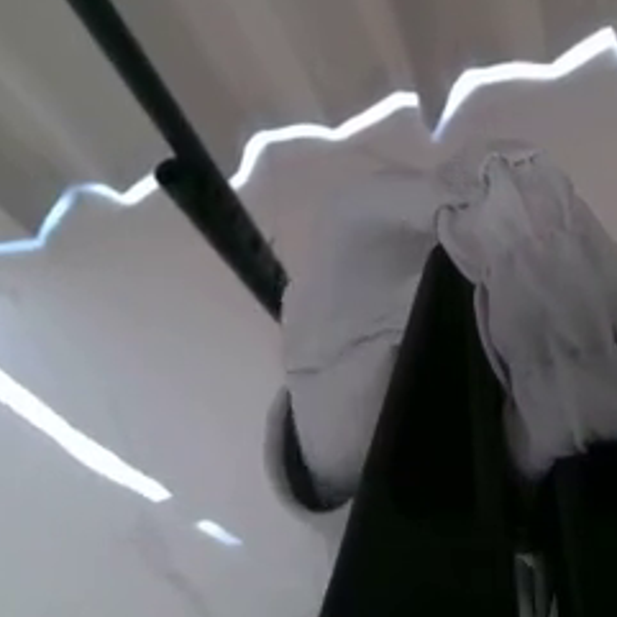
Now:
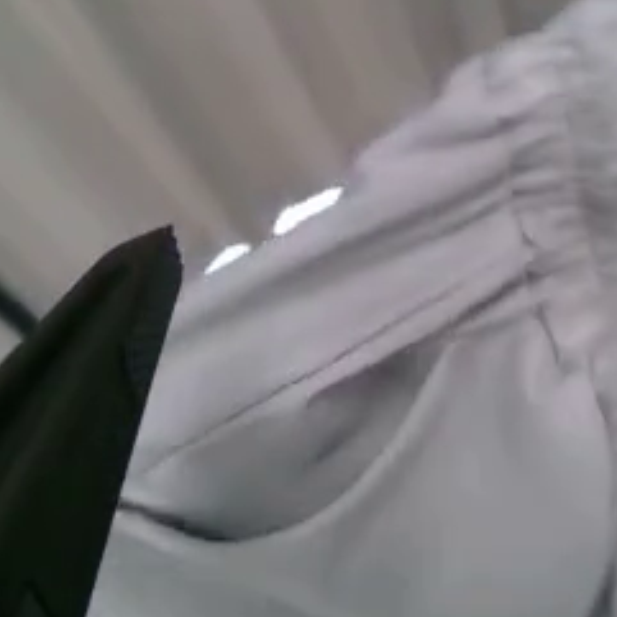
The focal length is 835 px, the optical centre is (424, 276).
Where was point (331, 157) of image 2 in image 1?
[533, 30]
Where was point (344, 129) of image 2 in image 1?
[557, 4]
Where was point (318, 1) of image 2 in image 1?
out of view
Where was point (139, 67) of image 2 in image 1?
out of view
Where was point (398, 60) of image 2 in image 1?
out of view
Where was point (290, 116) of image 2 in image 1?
out of view
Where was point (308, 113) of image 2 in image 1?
out of view
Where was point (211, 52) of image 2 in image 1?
out of view
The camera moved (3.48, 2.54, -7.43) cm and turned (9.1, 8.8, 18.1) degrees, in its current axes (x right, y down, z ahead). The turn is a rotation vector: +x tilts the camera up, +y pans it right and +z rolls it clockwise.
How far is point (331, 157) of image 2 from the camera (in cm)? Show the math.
Match in image 1: (533, 30)
Lens distortion: small
Corrected for the turn = (533, 30) rotated by (-9.1, -8.8, -18.1) degrees = (346, 166)
Shift in x = 346 - 331 = 15 px
Pixels from centre = 346 - 424 = -78 px
Depth = (focal length · move right - pixels from centre · move ahead) / shift = (835 · 3.48 - (-78) · (-7.43)) / 15 = (2905.8 - 579.54) / 15 = 2326.26 / 15 = 155.1 cm
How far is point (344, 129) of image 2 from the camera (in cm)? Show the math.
Match in image 1: (557, 4)
Lens distortion: small
Corrected for the turn = (557, 4) rotated by (-9.1, -8.8, -18.1) degrees = (360, 137)
Shift in x = 360 - 344 = 16 px
Pixels from centre = 360 - 424 = -64 px
Depth = (focal length · move right - pixels from centre · move ahead) / shift = (835 · 3.48 - (-64) · (-7.43)) / 16 = (2905.8 - 475.52) / 16 = 2430.28 / 16 = 151.9 cm
